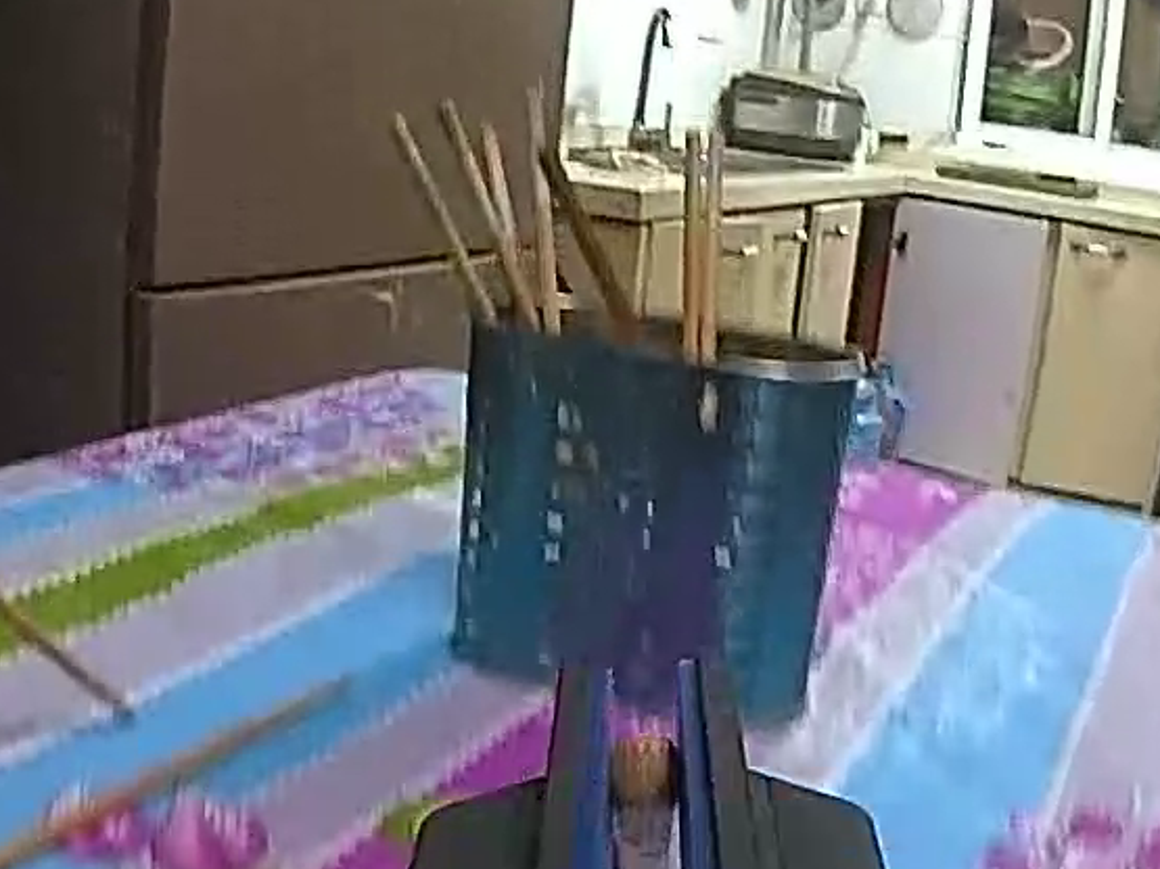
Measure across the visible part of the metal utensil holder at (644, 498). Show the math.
Actual size: about 14.1 cm
Opposite edges: (463, 479), (830, 539)
Apparent size = sqrt((830 - 463)^2 + (539 - 479)^2) = 372 px
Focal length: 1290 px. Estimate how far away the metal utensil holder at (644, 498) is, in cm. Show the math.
Distance = focal length * actual size / apparent size = 1290 * 14.1 / 372 = 48.9 cm
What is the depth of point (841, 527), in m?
0.702
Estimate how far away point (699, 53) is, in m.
3.170
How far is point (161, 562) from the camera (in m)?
0.555
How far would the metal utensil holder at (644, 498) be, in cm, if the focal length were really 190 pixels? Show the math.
Distance = focal length * actual size / apparent size = 190 * 14.1 / 372 = 7.2 cm
